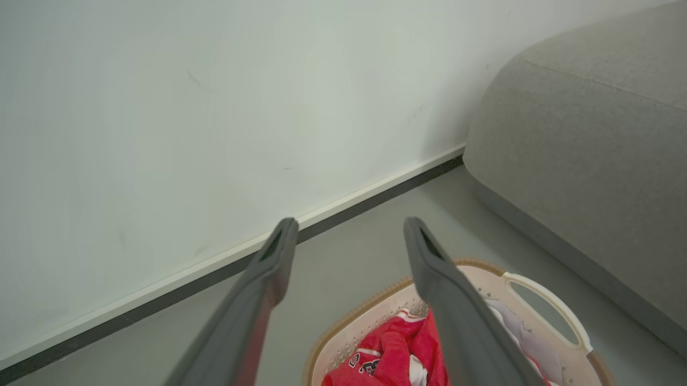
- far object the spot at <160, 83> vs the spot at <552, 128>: The spot at <552, 128>.
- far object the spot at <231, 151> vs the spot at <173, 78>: The spot at <231, 151>.
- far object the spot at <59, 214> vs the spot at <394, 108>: The spot at <394, 108>.
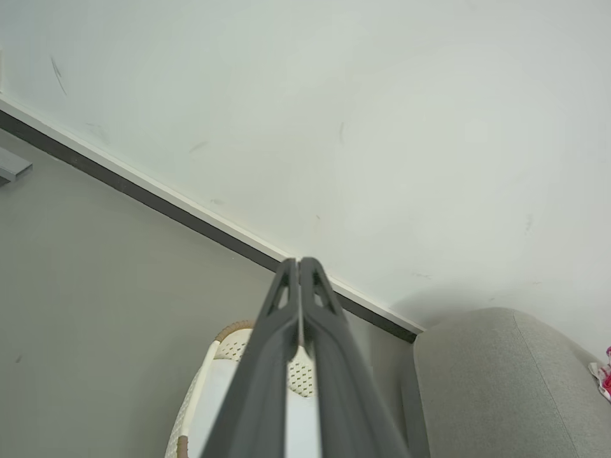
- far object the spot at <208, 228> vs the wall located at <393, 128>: The spot at <208, 228>.
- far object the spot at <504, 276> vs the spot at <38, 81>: The spot at <504, 276>.
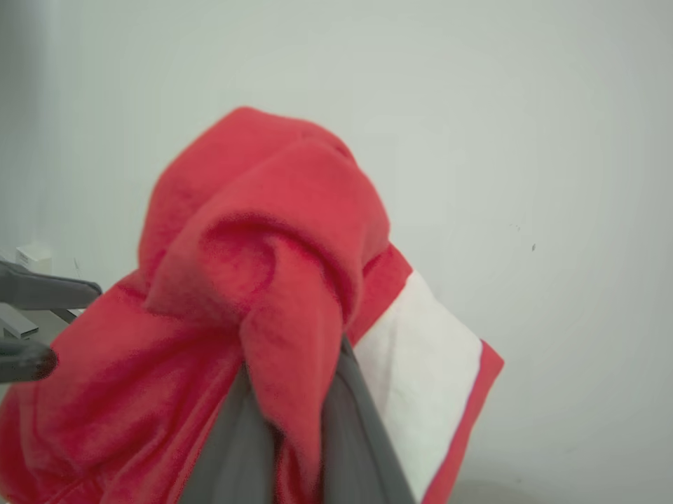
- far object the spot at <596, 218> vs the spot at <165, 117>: The spot at <165, 117>.
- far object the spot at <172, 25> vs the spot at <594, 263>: The spot at <172, 25>.
